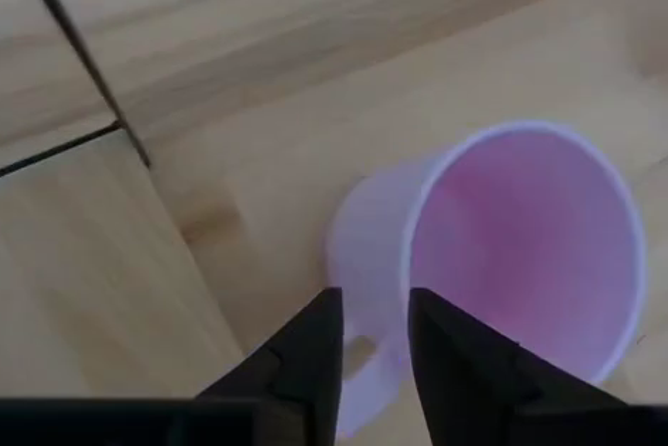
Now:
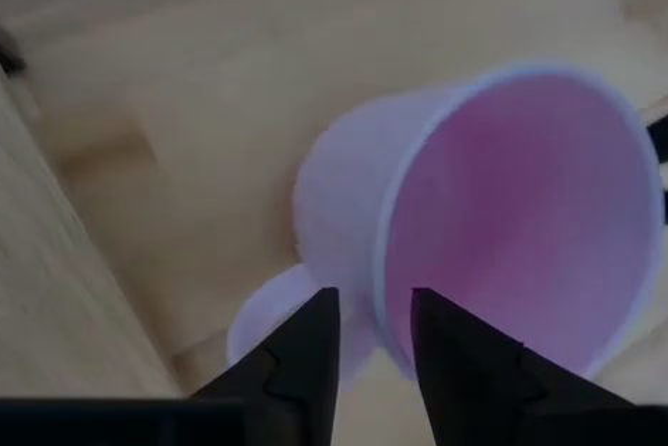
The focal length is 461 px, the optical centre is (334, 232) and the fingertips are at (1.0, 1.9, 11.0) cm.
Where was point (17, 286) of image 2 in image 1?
[151, 321]
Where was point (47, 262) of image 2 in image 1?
[174, 302]
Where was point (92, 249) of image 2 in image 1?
[208, 293]
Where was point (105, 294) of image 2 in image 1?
[215, 330]
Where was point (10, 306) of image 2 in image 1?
[144, 335]
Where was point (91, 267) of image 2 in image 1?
[206, 307]
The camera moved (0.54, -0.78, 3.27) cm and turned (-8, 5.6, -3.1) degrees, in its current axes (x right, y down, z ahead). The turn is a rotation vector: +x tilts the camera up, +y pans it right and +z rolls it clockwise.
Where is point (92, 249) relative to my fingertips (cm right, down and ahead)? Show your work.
In image 1: (208, 293)
Lens distortion: small
Corrected for the turn = (208, 293) rotated by (8, -5.6, 3.1) degrees = (158, 221)
Disparity in x = 158 - 92 = 66 px
Pixels from centre = 158 - 334 = -176 px
Depth = (focal length * move right - pixels from centre * move ahead) / disparity = (461 * 0.54 - (-176) * 3.27) / 66 = (248.94 - (-575.52)) / 66 = 824.46 / 66 = 12.5 cm
Right of the camera = (x - centre x) * depth / focal length = (92 - 334) * 12.5 / 461 = -6.6 cm
Down from the camera = (y - centre y) * depth / focal length = (249 - 232) * 12.5 / 461 = 0.5 cm
From the fingertips = (right, down, depth) - fingertips = (-6.6, 0.5, 12.5) - (1.0, 1.9, 11.0) = (-7.6, -1.4, 1.5) cm
Would closing now pinch that exact spot? no
